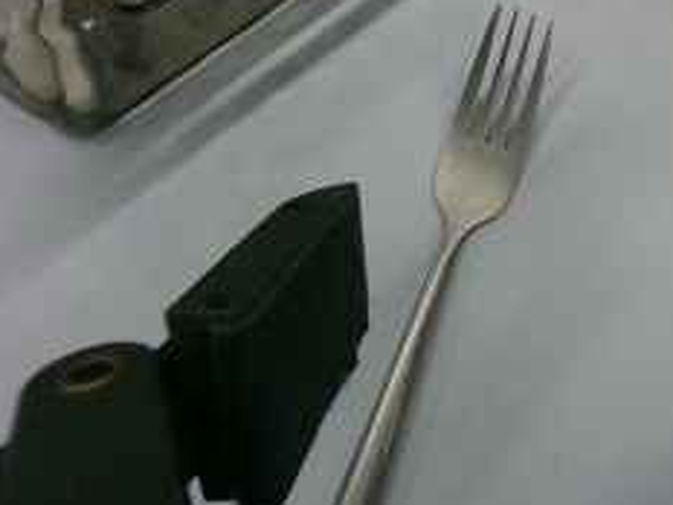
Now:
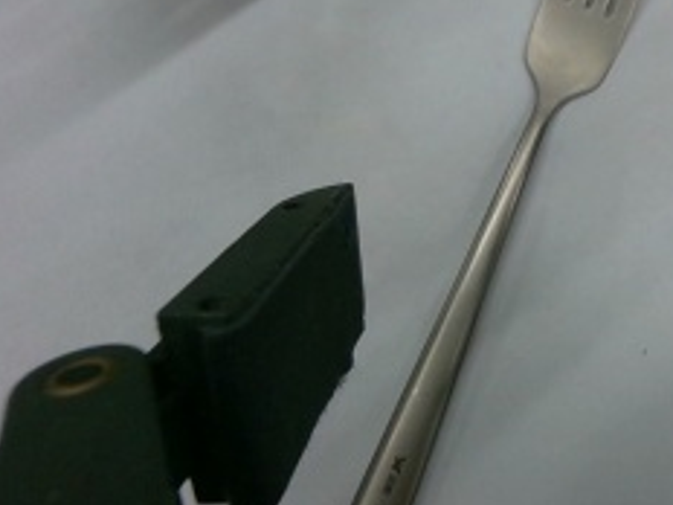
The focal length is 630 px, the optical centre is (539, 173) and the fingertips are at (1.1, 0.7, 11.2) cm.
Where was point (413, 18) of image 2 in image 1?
[330, 164]
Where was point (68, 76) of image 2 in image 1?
[11, 243]
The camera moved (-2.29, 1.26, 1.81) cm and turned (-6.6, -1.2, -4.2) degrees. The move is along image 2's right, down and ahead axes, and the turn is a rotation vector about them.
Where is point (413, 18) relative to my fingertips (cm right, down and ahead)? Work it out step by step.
Match in image 1: (330, 164)
Lens distortion: small
With the camera's turn undone = (330, 164) rotated by (6.6, 1.2, 4.2) degrees = (346, 76)
Shift in x = 346 − 413 = -67 px
Pixels from centre = 346 − 539 = -193 px
Depth = (focal length × move right − pixels from centre × move ahead) ÷ shift = (630 × (-2.29) − (-193) × 1.81) ÷ (-67) = (-1442.7 − (-349.33)) ÷ (-67) = -1093.37 ÷ (-67) = 16.3 cm
Right of the camera = (x − centre x) × depth ÷ focal length = (413 − 539) × 16.3 ÷ 630 = -3.3 cm
Down from the camera = (y − centre y) × depth ÷ focal length = (18 − 173) × 16.3 ÷ 630 = -4.0 cm
From the fingertips = (right, down, depth) − fingertips = (-3.3, -4.0, 16.3) − (1.1, 0.7, 11.2) = (-4.4, -4.7, 5.1) cm
If I closed now, would that point be between the fingertips? no
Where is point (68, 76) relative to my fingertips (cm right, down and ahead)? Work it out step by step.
Match in image 1: (11, 243)
Lens distortion: small
With the camera's turn undone = (11, 243) rotated by (6.6, 1.2, 4.2) degrees = (33, 132)
Shift in y = 132 − 76 = 56 px
Pixels from centre = 132 − 173 = -41 px
Depth = (focal length × move down − pixels from centre × move ahead) ÷ shift = (630 × 1.26 − (-41) × 1.81) ÷ 56 = (793.8 − (-74.21)) ÷ 56 = 868.01 ÷ 56 = 15.5 cm
Right of the camera = (x − centre x) × depth ÷ focal length = (68 − 539) × 15.5 ÷ 630 = -11.6 cm
Down from the camera = (y − centre y) × depth ÷ focal length = (76 − 173) × 15.5 ÷ 630 = -2.4 cm
From the fingertips = (right, down, depth) − fingertips = (-11.6, -2.4, 15.5) − (1.1, 0.7, 11.2) = (-12.7, -3.1, 4.3) cm
If I closed now, would that point be between the fingertips? no
